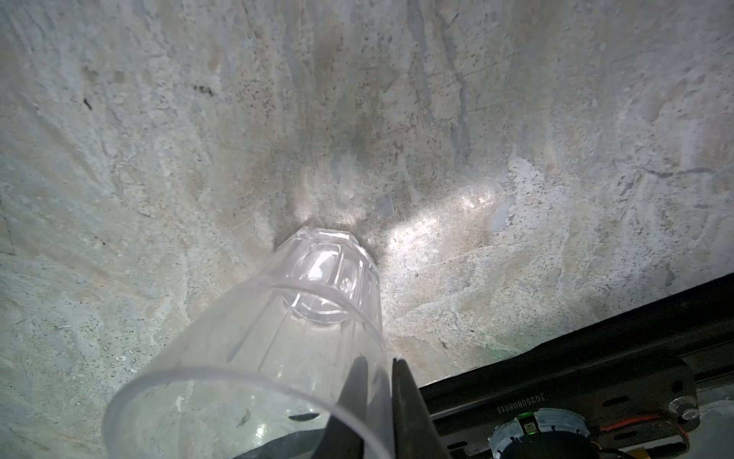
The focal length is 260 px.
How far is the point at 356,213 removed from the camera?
137 millimetres

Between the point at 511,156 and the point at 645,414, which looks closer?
the point at 511,156

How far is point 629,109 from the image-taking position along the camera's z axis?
0.111 m

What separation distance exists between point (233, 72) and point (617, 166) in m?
0.180

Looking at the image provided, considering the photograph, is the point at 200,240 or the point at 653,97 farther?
the point at 200,240

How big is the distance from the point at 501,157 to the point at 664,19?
72 millimetres

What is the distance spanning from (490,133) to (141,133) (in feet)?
0.550

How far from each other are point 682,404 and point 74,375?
436mm

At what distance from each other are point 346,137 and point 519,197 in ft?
0.294

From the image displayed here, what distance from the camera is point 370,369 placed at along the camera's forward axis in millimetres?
84

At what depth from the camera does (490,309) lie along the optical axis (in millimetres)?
158

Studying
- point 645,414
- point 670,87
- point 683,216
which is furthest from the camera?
point 645,414

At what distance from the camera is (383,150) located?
0.123 meters

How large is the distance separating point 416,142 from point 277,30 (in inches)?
2.86

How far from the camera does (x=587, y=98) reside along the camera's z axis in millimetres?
110

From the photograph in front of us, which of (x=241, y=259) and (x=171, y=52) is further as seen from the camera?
(x=241, y=259)

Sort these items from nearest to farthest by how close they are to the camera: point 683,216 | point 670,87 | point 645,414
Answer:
point 670,87 < point 683,216 < point 645,414

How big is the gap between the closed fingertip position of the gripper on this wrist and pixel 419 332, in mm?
80

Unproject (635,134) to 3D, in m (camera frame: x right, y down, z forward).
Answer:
(0.115, -0.038, 0.115)

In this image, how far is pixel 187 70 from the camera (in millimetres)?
114

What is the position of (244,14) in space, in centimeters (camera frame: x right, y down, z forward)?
(-5.4, -8.1, 10.5)

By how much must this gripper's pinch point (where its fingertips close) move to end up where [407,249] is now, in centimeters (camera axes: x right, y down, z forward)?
(1.8, -3.8, 5.0)

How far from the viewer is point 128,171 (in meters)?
0.134

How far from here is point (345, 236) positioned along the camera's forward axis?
5.61 inches

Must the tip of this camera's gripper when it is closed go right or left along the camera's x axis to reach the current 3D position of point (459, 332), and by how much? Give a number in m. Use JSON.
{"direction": "right", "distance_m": 0.054}

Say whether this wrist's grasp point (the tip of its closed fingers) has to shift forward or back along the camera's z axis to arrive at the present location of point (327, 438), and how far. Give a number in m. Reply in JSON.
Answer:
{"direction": "back", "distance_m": 0.033}

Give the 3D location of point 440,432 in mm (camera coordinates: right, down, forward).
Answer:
(46, 143, 191)
